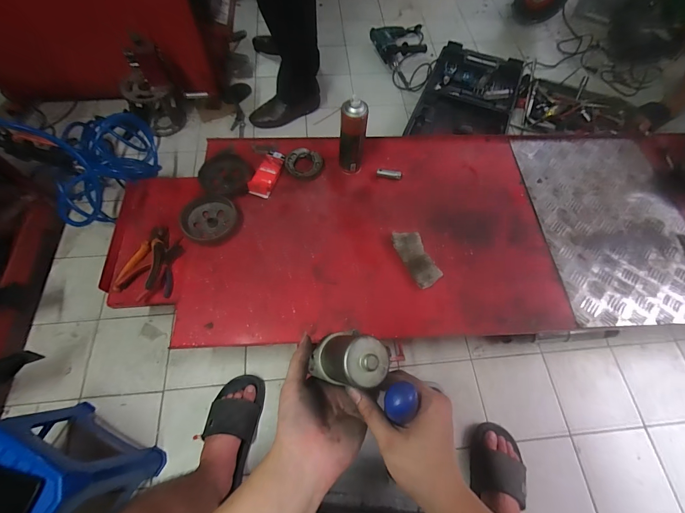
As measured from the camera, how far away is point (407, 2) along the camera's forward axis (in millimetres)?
1663

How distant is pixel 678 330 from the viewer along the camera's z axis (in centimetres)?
93.1

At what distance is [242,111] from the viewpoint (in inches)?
51.41

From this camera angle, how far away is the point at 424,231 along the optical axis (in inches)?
32.88

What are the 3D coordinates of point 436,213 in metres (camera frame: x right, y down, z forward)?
(0.248, -0.113, 0.857)

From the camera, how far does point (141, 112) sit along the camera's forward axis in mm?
1179

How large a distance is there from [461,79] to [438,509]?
1491 mm

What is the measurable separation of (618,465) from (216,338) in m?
1.01

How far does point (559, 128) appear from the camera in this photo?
50.11 inches

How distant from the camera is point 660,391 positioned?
0.88 meters

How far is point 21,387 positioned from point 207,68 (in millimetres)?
1146

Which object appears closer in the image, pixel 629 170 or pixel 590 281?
pixel 590 281

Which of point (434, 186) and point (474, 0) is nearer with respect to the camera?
point (434, 186)

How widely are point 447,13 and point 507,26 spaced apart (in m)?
0.31

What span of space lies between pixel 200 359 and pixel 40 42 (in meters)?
1.16

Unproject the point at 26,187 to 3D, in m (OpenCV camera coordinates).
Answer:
(-0.796, -0.175, 0.822)

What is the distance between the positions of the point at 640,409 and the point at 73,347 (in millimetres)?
1520

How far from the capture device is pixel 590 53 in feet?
5.02

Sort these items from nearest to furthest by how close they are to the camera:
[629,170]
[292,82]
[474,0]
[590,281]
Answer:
1. [590,281]
2. [629,170]
3. [292,82]
4. [474,0]

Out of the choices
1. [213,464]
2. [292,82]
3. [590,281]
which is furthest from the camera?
[292,82]

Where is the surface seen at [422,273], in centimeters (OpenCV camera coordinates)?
(18.9, 4.1, 77.6)

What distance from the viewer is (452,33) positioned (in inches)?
63.23

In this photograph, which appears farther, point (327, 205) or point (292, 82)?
point (292, 82)
